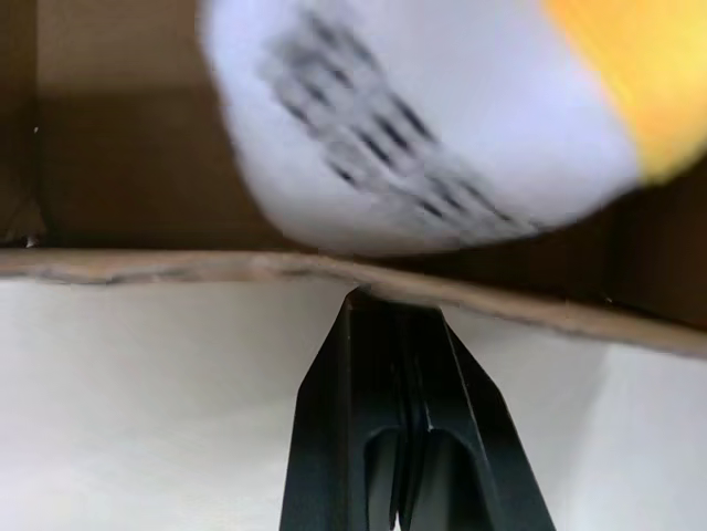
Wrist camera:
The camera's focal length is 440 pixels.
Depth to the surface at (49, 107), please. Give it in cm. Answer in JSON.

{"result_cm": 10.8}

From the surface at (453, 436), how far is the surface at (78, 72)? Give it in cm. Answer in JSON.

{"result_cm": 11.9}

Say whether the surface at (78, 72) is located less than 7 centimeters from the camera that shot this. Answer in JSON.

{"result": false}

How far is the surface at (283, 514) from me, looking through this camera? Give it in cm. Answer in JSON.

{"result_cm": 5.2}

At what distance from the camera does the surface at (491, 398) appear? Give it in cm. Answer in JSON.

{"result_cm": 6.5}

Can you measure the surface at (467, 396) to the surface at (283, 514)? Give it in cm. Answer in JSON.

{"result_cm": 3.0}

